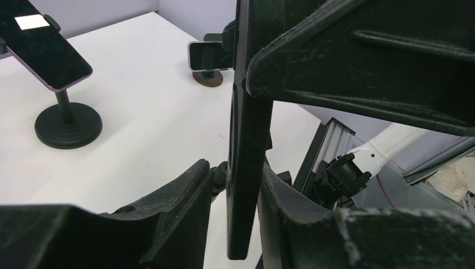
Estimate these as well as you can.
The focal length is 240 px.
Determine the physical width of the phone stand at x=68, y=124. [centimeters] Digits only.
10.9
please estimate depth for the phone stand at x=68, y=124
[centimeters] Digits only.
47.2
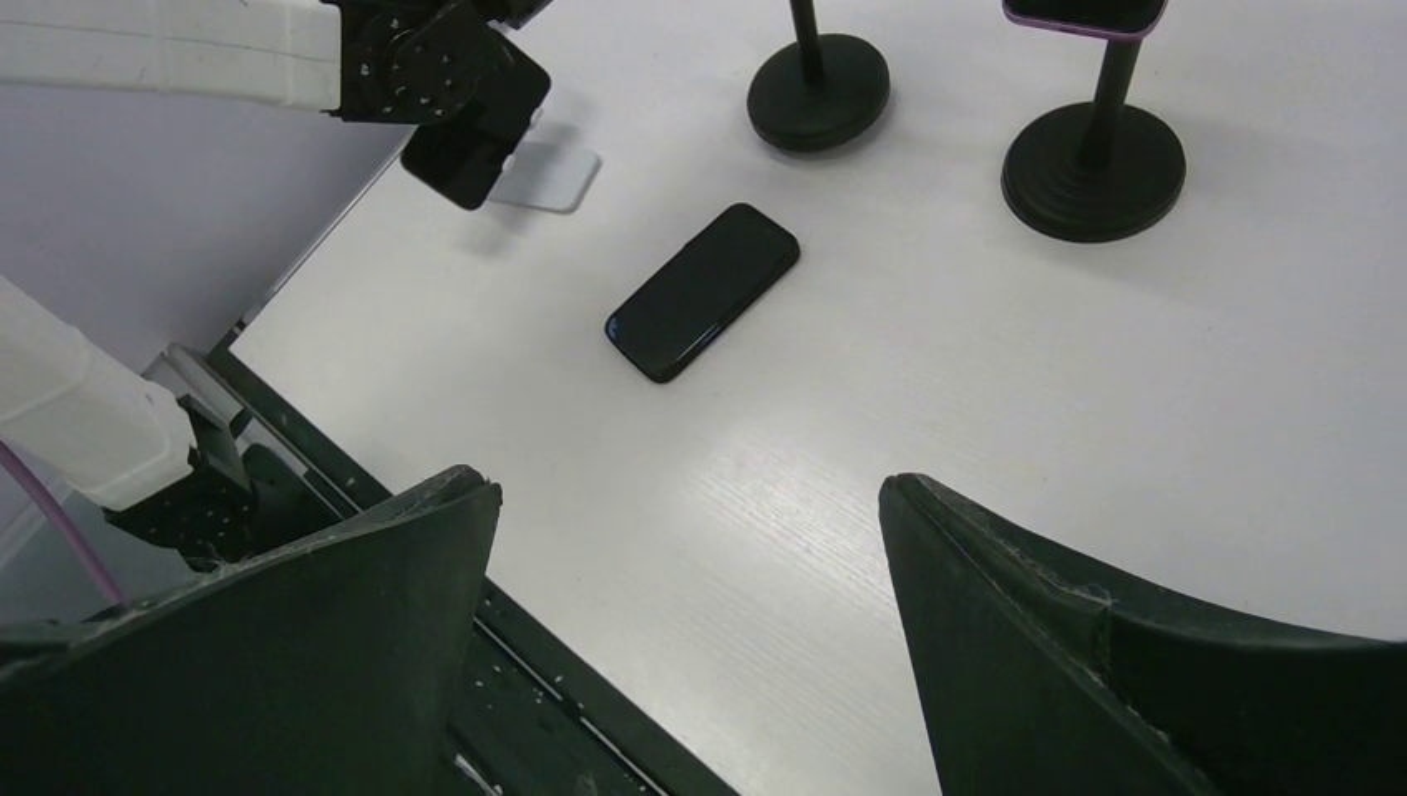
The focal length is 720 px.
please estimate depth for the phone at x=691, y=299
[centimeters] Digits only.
53.2
